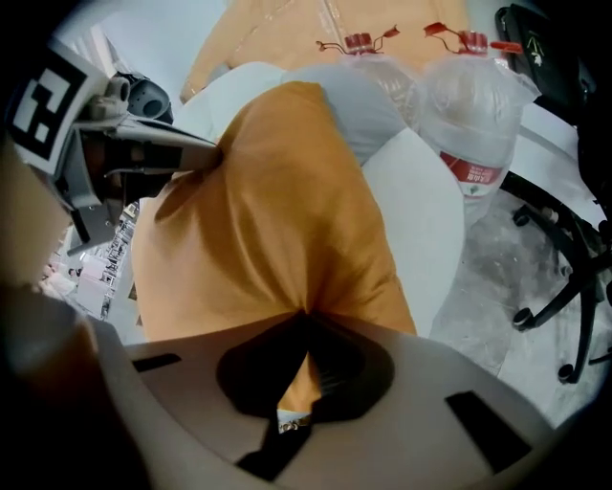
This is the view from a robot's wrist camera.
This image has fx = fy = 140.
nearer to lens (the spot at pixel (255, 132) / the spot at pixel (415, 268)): The spot at pixel (255, 132)
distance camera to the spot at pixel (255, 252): 116 millimeters
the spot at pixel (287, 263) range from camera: 111 millimeters
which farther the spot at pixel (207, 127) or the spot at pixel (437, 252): The spot at pixel (207, 127)
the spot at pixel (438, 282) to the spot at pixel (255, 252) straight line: 200 millimeters
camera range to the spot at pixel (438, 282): 129 millimeters
